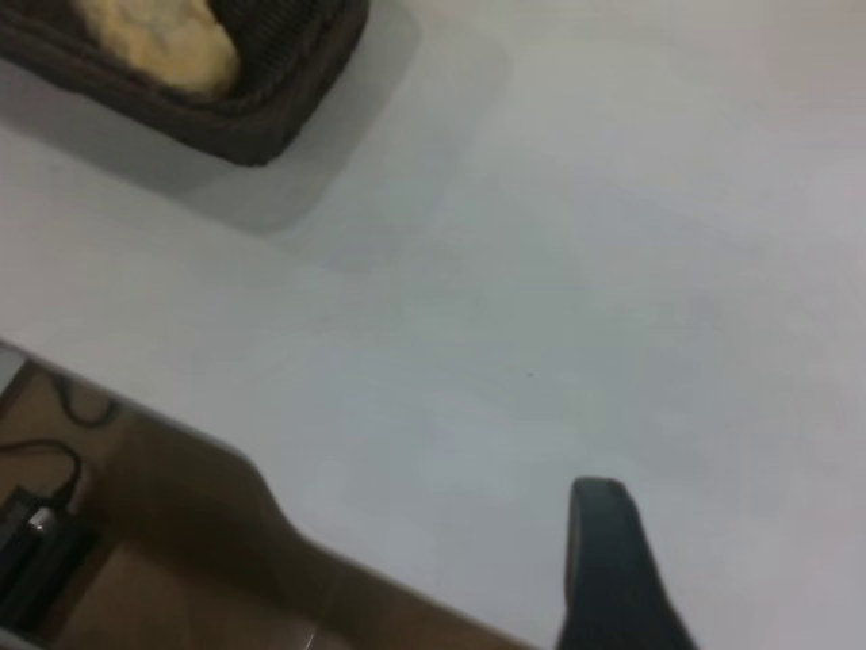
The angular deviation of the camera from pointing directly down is 25°.
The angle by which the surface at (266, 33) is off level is 2°.
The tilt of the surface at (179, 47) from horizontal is 13°.
